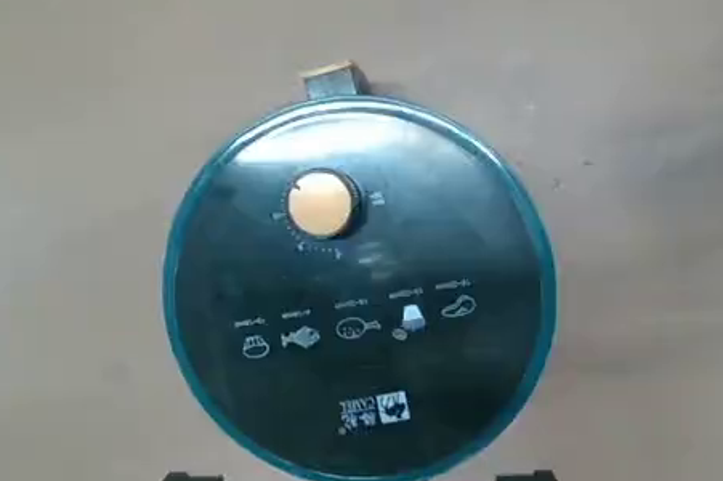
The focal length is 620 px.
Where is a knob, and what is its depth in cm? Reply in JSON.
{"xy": [321, 196], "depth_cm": 29.8}
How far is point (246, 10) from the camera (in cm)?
56.2
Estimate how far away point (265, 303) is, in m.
0.330
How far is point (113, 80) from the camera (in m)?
0.584
